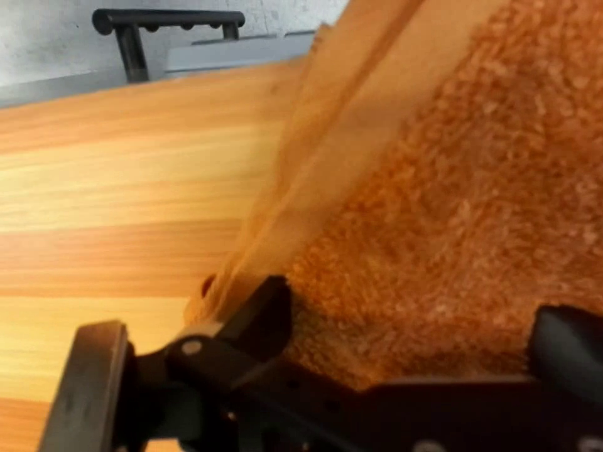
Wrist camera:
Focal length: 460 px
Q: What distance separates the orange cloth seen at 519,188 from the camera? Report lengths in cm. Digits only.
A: 11.1
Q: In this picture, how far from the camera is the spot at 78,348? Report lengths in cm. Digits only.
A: 10.4
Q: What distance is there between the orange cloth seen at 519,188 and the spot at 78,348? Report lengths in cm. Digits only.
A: 10.9
